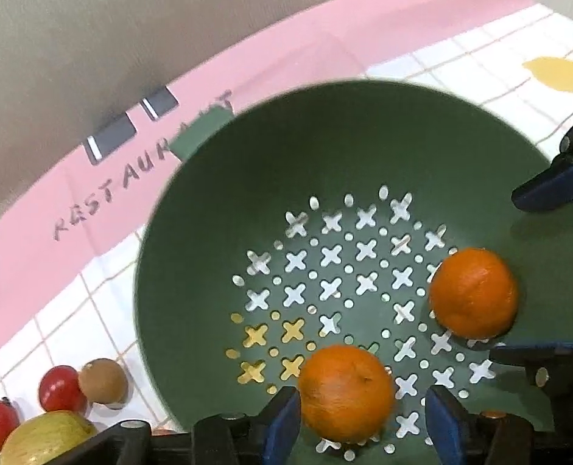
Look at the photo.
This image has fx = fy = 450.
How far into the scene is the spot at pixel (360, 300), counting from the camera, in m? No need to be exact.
0.25 m
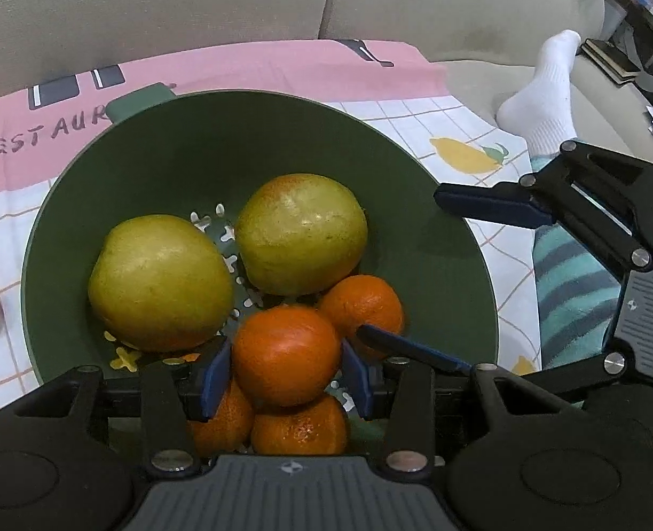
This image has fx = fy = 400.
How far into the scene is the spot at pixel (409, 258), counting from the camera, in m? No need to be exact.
0.22 m
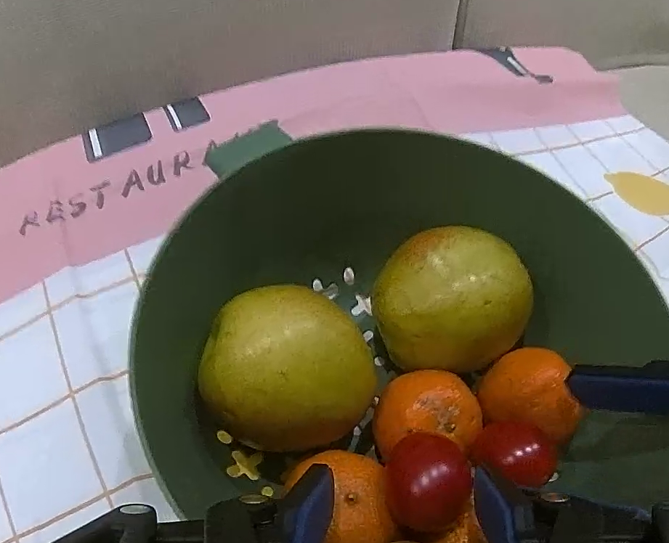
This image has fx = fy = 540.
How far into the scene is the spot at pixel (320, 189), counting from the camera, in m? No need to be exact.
0.22 m
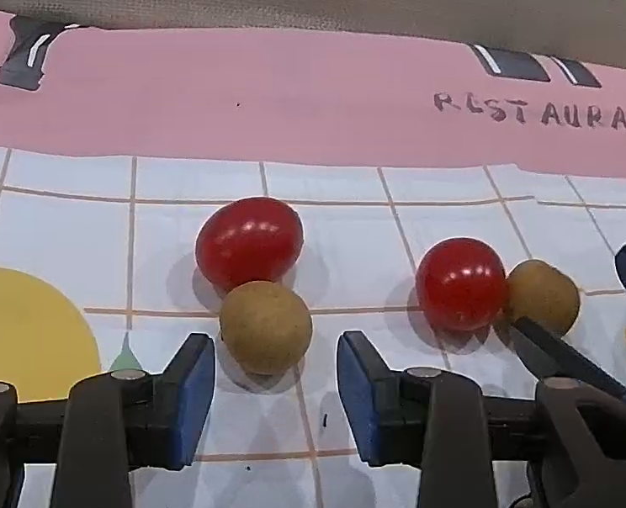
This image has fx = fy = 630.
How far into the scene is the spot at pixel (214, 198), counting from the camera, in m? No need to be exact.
0.23 m
